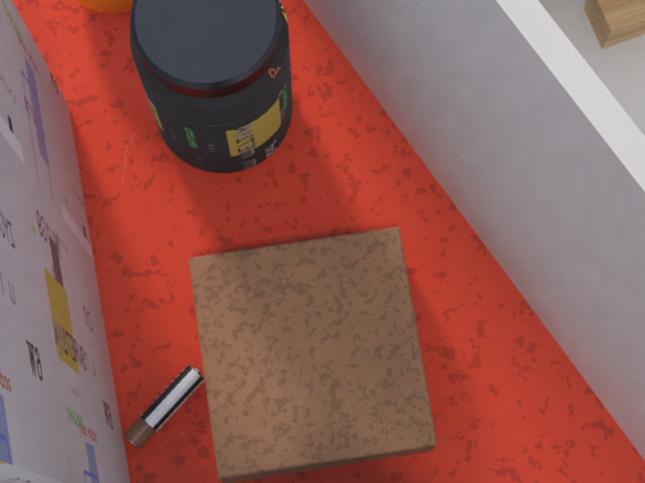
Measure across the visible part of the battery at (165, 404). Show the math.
Actual size ≈ 4.5 cm
Opposite edges: (131, 442), (198, 369)
Size in the image = √((198 - 131)² + (442 - 369)²) = 99 px
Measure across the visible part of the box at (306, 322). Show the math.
Actual size ≈ 10.2 cm
Opposite edges: (294, 243), (328, 467)
Size in the image = √((328 - 294)² + (467 - 243)²) = 227 px
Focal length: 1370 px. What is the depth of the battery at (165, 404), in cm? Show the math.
Depth = focal length × actual size / size in the image = 1370 × 4.5 / 99 = 62.3 cm
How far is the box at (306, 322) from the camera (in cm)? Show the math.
Depth = focal length × actual size / size in the image = 1370 × 10.2 / 227 = 61.6 cm
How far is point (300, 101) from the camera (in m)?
0.68
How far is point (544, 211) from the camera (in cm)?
54.5
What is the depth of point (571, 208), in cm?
51.3
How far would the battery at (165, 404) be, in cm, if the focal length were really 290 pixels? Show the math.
Depth = focal length × actual size / size in the image = 290 × 4.5 / 99 = 13.2 cm
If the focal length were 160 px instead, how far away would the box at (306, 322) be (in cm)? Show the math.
Depth = focal length × actual size / size in the image = 160 × 10.2 / 227 = 7.2 cm
